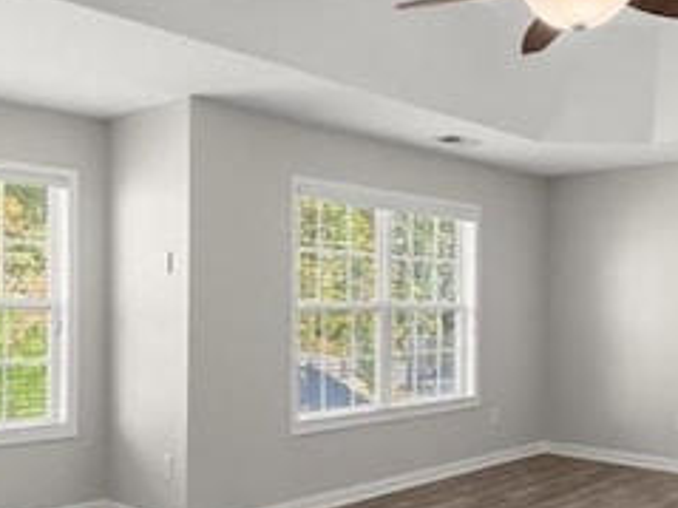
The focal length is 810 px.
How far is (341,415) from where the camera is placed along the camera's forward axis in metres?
5.32

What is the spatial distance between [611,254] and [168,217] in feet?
11.9

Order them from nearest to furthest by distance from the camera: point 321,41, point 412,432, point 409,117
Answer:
1. point 321,41
2. point 409,117
3. point 412,432

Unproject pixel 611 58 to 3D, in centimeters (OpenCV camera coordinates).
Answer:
(174, -123, 503)

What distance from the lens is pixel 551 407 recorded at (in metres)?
6.84

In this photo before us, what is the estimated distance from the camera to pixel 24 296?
4945 mm

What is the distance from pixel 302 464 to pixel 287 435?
22cm

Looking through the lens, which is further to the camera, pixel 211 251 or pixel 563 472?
pixel 563 472

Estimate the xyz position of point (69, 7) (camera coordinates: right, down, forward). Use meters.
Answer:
(-1.00, -0.93, 3.33)

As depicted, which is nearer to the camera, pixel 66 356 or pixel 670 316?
pixel 66 356

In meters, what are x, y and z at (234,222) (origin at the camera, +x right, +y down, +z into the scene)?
(-0.57, -0.16, 4.76)

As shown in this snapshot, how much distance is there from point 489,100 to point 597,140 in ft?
3.18

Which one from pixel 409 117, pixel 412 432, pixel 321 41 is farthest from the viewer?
pixel 412 432

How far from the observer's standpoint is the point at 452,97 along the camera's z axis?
4.67 metres

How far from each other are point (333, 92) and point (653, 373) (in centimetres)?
356

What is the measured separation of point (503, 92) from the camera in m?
4.91

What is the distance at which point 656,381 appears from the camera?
240 inches

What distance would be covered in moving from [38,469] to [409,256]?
2808 millimetres

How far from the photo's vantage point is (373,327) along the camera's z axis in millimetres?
5671

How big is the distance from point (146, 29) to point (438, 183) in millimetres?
2956

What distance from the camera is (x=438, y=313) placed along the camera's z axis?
6.17 meters

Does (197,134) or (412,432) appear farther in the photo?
(412,432)

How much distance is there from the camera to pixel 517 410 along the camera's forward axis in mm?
6581
